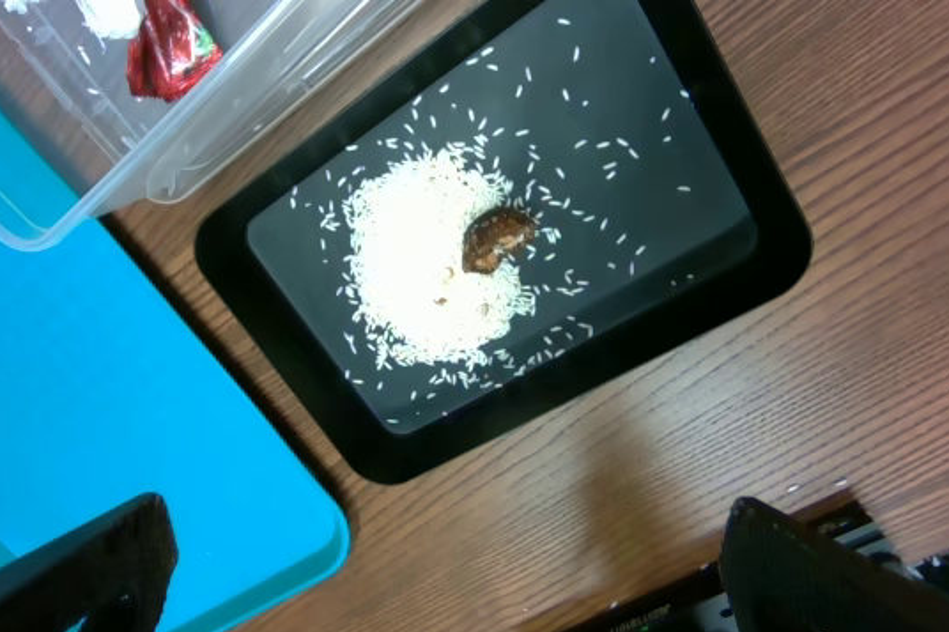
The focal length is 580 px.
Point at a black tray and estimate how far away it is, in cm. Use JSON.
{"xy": [723, 231], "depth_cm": 30.1}
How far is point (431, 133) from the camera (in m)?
0.306
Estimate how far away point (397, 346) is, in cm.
35.2
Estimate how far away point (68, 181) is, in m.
0.349
